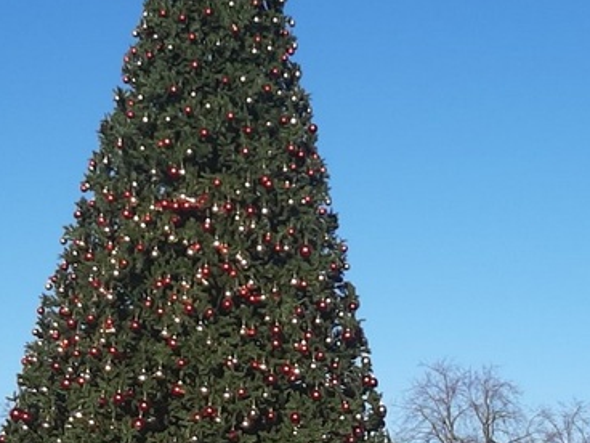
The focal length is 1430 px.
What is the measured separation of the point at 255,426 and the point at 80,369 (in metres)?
2.19

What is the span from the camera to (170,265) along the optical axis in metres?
17.6

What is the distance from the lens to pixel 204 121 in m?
18.4

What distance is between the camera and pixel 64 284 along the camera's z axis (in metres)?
18.0

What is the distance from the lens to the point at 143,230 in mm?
17675

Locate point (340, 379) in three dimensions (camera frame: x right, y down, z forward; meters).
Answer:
(0.56, 1.97, 17.93)

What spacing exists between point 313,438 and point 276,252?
2395 mm

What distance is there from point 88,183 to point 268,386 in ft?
12.5

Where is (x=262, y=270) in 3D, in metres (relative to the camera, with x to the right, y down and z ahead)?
(-0.41, 0.60, 17.63)

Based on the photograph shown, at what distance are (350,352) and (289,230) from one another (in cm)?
173

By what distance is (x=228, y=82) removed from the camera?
18.7 m

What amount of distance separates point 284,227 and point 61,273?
2893mm

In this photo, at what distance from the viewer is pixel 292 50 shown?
19317 mm

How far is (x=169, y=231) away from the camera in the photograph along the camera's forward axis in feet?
57.8

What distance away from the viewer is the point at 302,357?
56.6 ft

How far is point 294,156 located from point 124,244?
2590 millimetres

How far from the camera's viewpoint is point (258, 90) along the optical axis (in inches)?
736

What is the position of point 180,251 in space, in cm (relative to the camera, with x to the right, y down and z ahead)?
(-142, 36, 1769)
